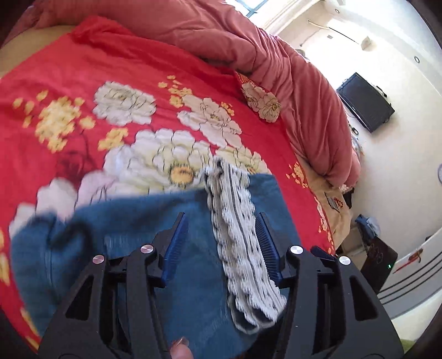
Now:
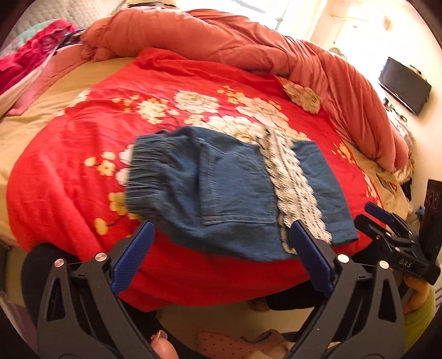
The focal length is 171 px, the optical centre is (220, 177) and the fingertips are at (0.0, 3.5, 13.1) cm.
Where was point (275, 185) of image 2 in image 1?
[225, 259]
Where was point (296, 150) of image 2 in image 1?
[252, 188]
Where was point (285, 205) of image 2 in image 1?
[237, 285]
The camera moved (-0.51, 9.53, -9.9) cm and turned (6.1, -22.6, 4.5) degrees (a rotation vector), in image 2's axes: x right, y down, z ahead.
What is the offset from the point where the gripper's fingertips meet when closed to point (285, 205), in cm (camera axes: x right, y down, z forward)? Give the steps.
In image 1: (237, 285)
Lens distortion: too large to triangulate
Depth by eye: about 20.3 cm
Right of the camera: about 8.2 cm
Down from the camera: about 3.6 cm
From the fingertips = (right, down, depth) - fingertips = (8.2, 3.6, 20.3) - (0.0, 3.5, 13.1) = (8.2, 0.1, 7.2) cm
Would closing now pinch that exact spot? no
